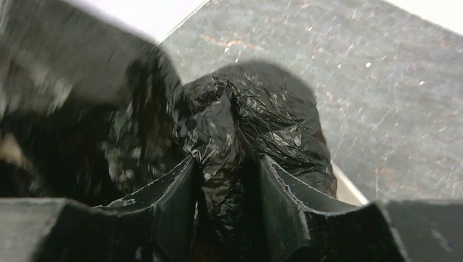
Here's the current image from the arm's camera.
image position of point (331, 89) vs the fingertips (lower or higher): higher
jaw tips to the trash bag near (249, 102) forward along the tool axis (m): 0.03
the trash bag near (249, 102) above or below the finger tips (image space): above
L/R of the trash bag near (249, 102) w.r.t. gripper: right
